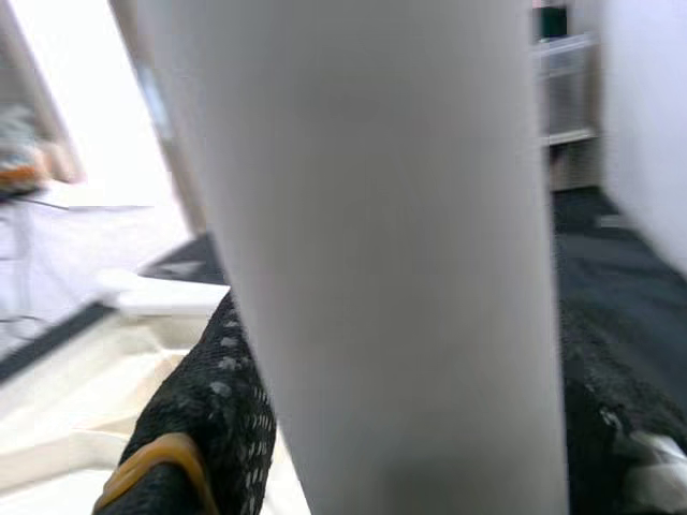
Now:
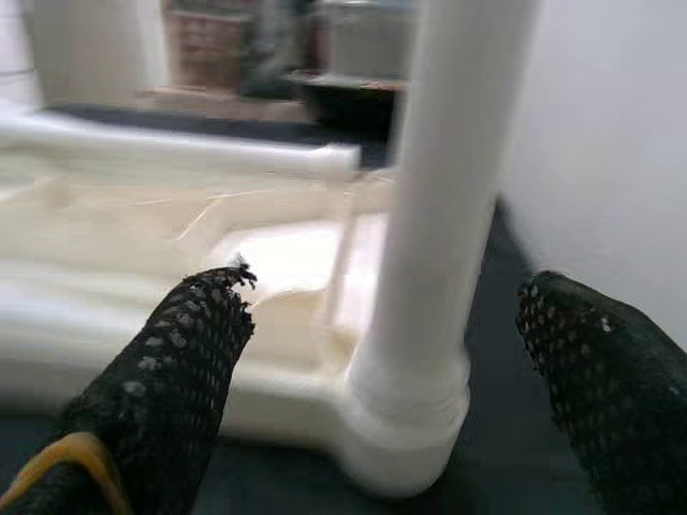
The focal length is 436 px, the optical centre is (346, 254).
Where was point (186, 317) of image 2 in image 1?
on the gripper
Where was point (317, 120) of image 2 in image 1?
hidden
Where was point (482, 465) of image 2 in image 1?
out of view
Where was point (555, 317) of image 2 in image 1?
on the gripper
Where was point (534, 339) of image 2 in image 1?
on the gripper
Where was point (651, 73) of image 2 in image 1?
out of view
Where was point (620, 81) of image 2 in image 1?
out of view
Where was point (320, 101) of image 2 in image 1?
hidden
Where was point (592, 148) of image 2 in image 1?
out of view
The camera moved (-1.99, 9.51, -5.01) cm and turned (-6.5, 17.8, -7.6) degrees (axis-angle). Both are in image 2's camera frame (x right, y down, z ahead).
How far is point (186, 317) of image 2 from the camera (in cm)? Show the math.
In image 1: it moves with the camera, so can't triangulate
Depth by eye ≈ 7.3 cm
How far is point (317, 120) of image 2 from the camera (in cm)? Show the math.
In image 1: hidden, so can't triangulate
Depth by eye ≈ 86.4 cm
